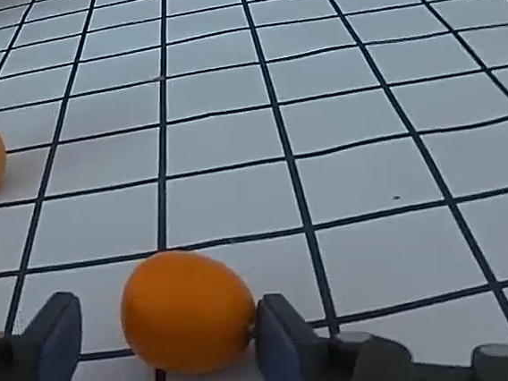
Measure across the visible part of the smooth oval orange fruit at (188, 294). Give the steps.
Real size ≈ 2.7 cm
Opposite edges: (179, 371), (194, 252)
Size in the image = √((194 - 179)² + (371 - 252)²) = 120 px
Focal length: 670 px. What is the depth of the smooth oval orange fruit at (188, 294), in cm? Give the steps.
Depth = focal length × real size / size in the image = 670 × 2.7 / 120 = 15.1 cm
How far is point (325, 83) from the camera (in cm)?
28.1
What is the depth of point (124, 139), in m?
0.277
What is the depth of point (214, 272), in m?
0.144
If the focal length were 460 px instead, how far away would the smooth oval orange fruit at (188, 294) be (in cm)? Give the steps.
Depth = focal length × real size / size in the image = 460 × 2.7 / 120 = 10.3 cm
